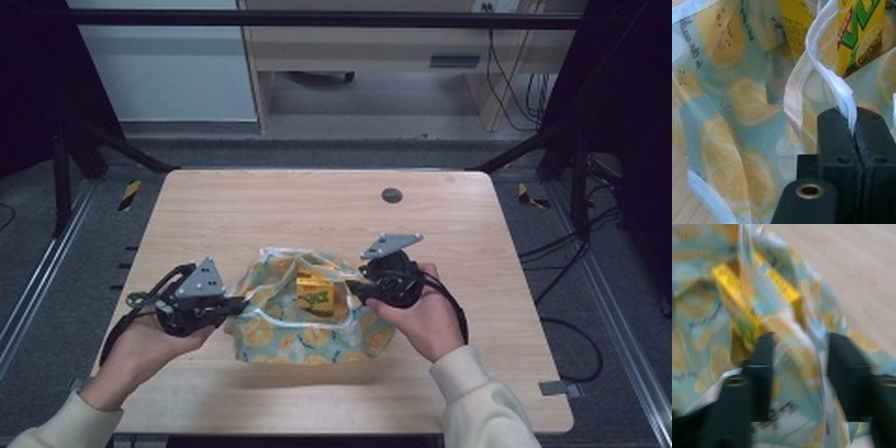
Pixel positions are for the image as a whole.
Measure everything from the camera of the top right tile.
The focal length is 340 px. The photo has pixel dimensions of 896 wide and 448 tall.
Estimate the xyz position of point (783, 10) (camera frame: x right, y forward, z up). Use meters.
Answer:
(0.000, 0.215, 0.063)

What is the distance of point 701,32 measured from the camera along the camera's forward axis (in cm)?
21.7

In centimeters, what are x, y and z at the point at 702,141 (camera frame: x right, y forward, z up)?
(-5.3, 23.1, -1.9)

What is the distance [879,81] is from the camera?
23.9cm

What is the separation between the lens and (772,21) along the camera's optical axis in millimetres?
255

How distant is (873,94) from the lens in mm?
239

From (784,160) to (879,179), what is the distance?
0.551ft

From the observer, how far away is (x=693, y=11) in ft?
0.69

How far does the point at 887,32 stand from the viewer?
0.28 metres

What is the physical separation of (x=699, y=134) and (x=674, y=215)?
6.4 cm

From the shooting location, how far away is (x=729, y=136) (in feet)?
0.75

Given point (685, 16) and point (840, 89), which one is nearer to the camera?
point (840, 89)

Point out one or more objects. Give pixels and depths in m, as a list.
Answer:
- lemon-print bag [735,107]: 0.252 m

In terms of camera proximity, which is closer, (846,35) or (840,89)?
(840,89)

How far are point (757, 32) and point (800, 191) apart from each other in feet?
0.64

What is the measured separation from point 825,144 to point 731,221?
0.16 m

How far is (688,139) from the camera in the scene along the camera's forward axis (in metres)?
0.23
